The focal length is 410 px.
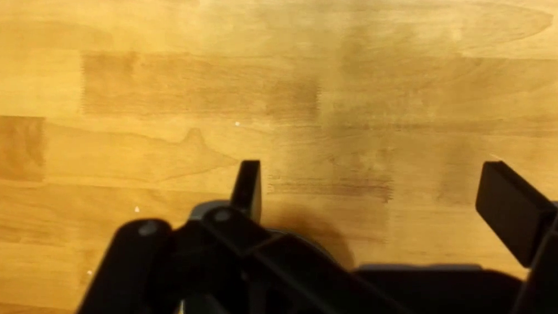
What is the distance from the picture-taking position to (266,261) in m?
0.088

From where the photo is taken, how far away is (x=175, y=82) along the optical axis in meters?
0.469

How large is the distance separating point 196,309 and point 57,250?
214 mm

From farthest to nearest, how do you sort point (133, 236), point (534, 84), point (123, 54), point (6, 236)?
point (6, 236), point (123, 54), point (534, 84), point (133, 236)

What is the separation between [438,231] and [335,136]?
0.151m

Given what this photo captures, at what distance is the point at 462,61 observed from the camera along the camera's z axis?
40.8 cm

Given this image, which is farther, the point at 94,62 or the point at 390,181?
the point at 94,62

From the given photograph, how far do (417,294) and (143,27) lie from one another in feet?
1.516

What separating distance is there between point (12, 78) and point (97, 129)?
125 mm

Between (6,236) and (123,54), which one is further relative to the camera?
(6,236)

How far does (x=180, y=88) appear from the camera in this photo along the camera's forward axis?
0.468 meters

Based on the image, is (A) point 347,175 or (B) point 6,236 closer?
(A) point 347,175

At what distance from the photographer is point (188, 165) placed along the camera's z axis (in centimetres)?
47.4

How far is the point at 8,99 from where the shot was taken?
50.8cm

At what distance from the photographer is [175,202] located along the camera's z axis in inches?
18.95

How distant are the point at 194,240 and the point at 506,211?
0.105 meters

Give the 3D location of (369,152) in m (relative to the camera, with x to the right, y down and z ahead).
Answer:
(0.098, -0.005, 0.435)

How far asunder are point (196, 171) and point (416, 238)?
0.257 meters

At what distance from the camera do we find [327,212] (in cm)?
45.0

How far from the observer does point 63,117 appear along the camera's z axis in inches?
19.58

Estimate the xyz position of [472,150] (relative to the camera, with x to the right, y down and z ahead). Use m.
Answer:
(0.202, -0.007, 0.414)

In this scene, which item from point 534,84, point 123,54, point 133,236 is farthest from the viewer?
point 123,54

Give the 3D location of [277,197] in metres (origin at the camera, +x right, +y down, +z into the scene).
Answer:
(-0.002, 0.045, 0.459)
